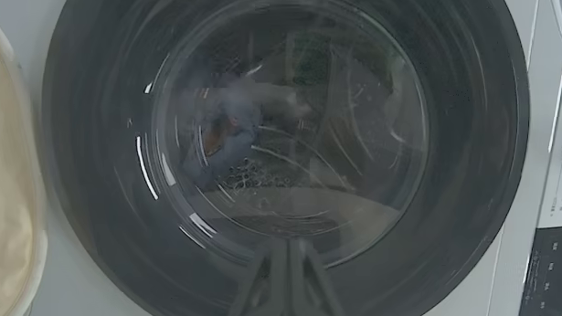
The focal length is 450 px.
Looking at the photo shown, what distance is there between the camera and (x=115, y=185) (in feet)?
1.55

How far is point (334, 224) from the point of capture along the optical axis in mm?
514

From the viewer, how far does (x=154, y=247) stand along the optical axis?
0.48 metres

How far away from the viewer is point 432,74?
1.497ft

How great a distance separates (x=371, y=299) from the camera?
462mm

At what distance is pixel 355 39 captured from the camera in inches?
18.65

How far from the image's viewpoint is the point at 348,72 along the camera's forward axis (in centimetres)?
49.0

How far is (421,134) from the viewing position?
47.5cm
